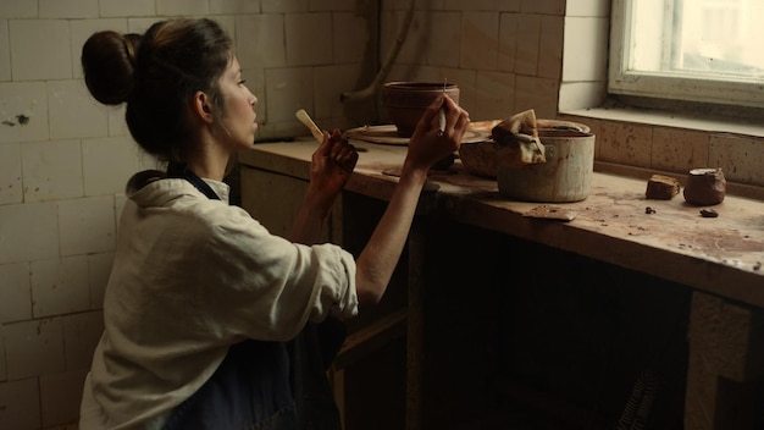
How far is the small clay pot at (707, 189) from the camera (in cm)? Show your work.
Edges: (683, 189), (726, 189)
Real span ≈ 10.0 cm
Apparent span = 726 - 683 = 43 px
Focal length ≈ 880 px
Distance from the camera = focal length · real span / apparent span = 880 · 10.0 / 43 = 204.7 cm
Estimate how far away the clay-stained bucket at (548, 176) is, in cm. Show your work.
Edges: (497, 170), (593, 169)
Real span ≈ 22.3 cm
Apparent span = √((593 - 497)² + (170 - 169)²) = 96 px
Distance from the camera = focal length · real span / apparent span = 880 · 22.3 / 96 = 204.4 cm
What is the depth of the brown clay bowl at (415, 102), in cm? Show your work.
Edges: (380, 99), (459, 99)
Real span ≈ 20.6 cm
Apparent span = 459 - 380 = 79 px
Distance from the camera = focal length · real span / apparent span = 880 · 20.6 / 79 = 229.5 cm
